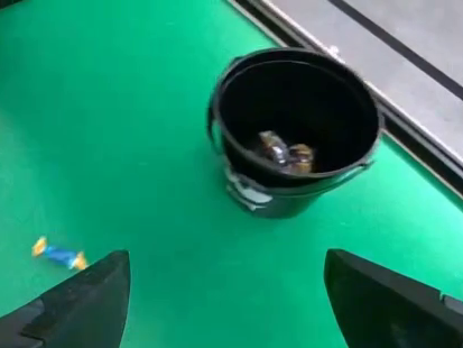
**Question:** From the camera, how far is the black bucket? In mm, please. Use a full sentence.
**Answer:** The picture puts the black bucket at a depth of 398 mm.

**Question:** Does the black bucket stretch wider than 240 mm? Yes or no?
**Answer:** no

